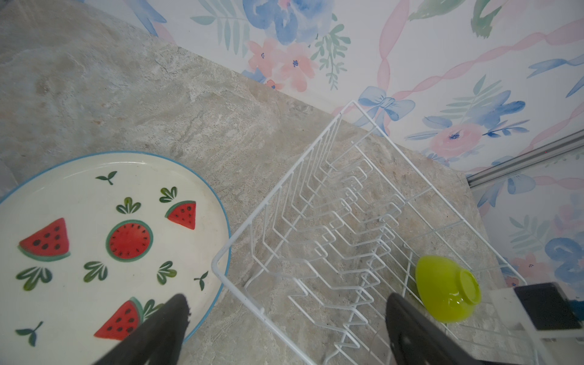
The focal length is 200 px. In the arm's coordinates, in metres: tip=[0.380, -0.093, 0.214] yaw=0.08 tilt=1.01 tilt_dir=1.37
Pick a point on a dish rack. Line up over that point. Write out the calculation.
Dish rack: pixel (339, 232)
Where the gripper would land: (218, 305)
Gap right in the image: about 0.201 m
Gap up in the image: about 0.110 m
Image right, in the arm's axes = (cos(yaw), sin(yaw)) = (cos(0.08), sin(0.08)) = (0.997, 0.080)
Image up, in the arm's axes = (-sin(yaw), cos(yaw)) = (-0.080, 0.997)
Move = gap right * image right + gap up * image up = 0.201 * (0.997, 0.080) + 0.110 * (-0.080, 0.997) = (0.192, 0.126) m
Target = tip + move = (0.380, -0.093) + (0.192, 0.126) = (0.572, 0.033) m
Distance to move = sqrt(0.192^2 + 0.126^2) = 0.230 m
Lined up before moving (within 0.02 m)? 0.230 >= 0.02, so no
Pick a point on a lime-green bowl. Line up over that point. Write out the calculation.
Lime-green bowl: pixel (449, 289)
Where the gripper would land: (218, 305)
Gap right in the image: about 0.364 m
Gap up in the image: about 0.019 m
Image right, in the arm's axes = (cos(yaw), sin(yaw)) = (cos(0.08), sin(0.08)) = (0.997, 0.080)
Image up, in the arm's axes = (-sin(yaw), cos(yaw)) = (-0.080, 0.997)
Move = gap right * image right + gap up * image up = 0.364 * (0.997, 0.080) + 0.019 * (-0.080, 0.997) = (0.361, 0.048) m
Target = tip + move = (0.380, -0.093) + (0.361, 0.048) = (0.741, -0.045) m
Distance to move = sqrt(0.361^2 + 0.048^2) = 0.364 m
Lined up before moving (within 0.02 m)? 0.364 >= 0.02, so no
